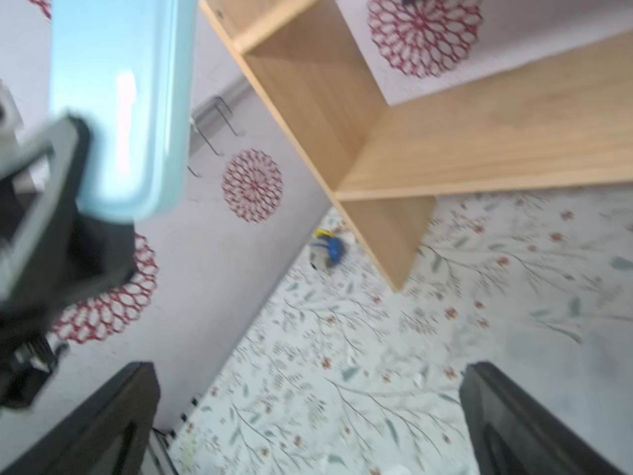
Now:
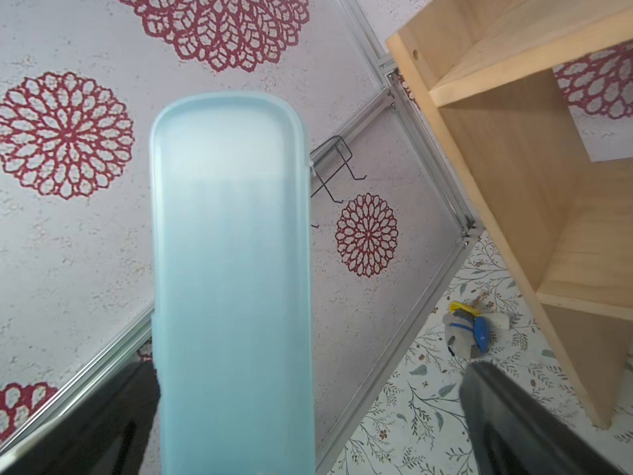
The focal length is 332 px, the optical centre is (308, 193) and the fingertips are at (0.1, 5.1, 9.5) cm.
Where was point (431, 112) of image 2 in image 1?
[239, 59]
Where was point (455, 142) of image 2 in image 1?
[260, 83]
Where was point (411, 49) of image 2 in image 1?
[216, 10]
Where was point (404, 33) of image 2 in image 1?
out of view
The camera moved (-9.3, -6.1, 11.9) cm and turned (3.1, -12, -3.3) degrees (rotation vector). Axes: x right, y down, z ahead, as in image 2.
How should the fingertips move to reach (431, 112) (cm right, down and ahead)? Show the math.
In image 1: (239, 59)
Lens distortion: small
Without the rotation = (239, 59) rotated by (-3.1, 12, 3.3) degrees = (317, 80)
Parallax in x = 317 - 431 = -114 px
Pixels from centre = 317 - 308 = 9 px
Depth = (focal length * move right - pixels from centre * move ahead) / parallax = (332 * (-9.3) - 9 * 11.9) / (-114) = (-3087.6 - 107.1) / (-114) = -3194.7 / (-114) = 28.0 cm
Right of the camera ~ 10.4 cm
Down from the camera ~ -6.4 cm
From the fingertips = (right, down, depth) - fingertips = (10.4, -6.4, 28.0) - (0.1, 5.1, 9.5) = (10.3, -11.5, 18.5) cm
Would the fingertips close on that exact spot? no
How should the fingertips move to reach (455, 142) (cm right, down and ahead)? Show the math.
In image 1: (260, 83)
Lens distortion: small
Without the rotation = (260, 83) rotated by (-3.1, 12, 3.3) degrees = (336, 103)
Parallax in x = 336 - 455 = -119 px
Pixels from centre = 336 - 308 = 28 px
Depth = (focal length * move right - pixels from centre * move ahead) / parallax = (332 * (-9.3) - 28 * 11.9) / (-119) = (-3087.6 - 333.2) / (-119) = -3420.8 / (-119) = 28.7 cm
Right of the camera ~ 12.7 cm
Down from the camera ~ -4.1 cm
From the fingertips = (right, down, depth) - fingertips = (12.7, -4.1, 28.7) - (0.1, 5.1, 9.5) = (12.6, -9.2, 19.2) cm
Would the fingertips close on that exact spot? no
